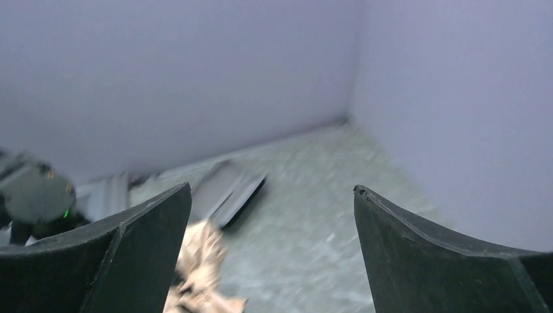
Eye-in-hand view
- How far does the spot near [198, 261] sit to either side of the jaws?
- Left 117 mm
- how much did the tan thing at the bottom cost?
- i can't tell its price from a photo.
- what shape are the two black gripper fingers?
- they're long and tapered, getting narrower toward their tips.
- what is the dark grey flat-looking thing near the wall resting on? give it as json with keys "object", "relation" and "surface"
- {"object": "dark grey flat-looking thing", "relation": "on", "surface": "floor"}
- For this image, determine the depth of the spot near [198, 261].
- 417 mm
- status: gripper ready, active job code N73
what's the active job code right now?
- the active job code is N73.
